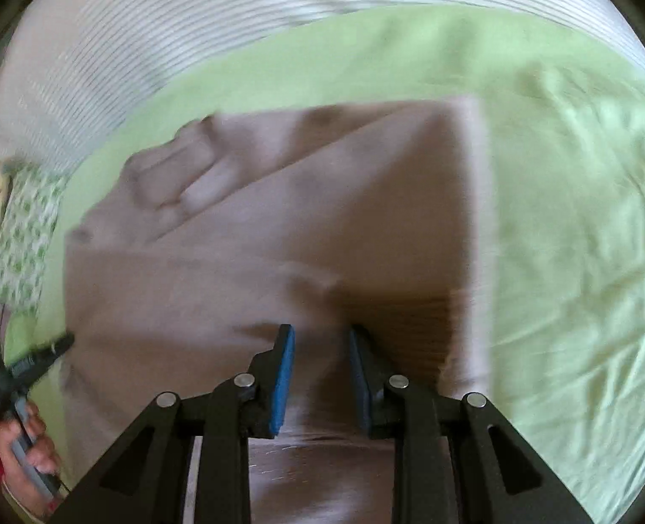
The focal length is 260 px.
Of the two, pixel (173, 285) and pixel (276, 352), the farther is pixel (173, 285).
The Euclidean distance from pixel (227, 108) to pixel (340, 389) measures 25 centimeters.
Looking at pixel (227, 108) and pixel (300, 450), the one further back is pixel (227, 108).
The distance from the camera to pixel (311, 106) minus the distance to pixel (340, 389) comes out to 7 centimeters.
Looking through the camera, pixel (486, 92) is about 13 centimeters away.
